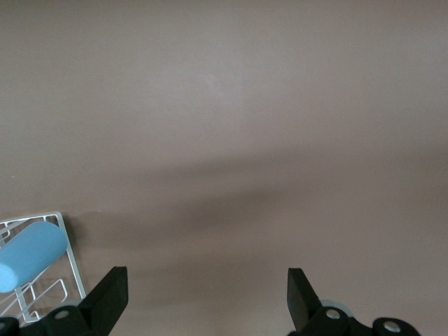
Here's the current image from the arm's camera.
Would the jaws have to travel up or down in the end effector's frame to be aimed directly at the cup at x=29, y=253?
down
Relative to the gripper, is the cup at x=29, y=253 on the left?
yes
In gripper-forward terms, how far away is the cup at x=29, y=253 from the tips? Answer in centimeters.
approx. 27.8 cm
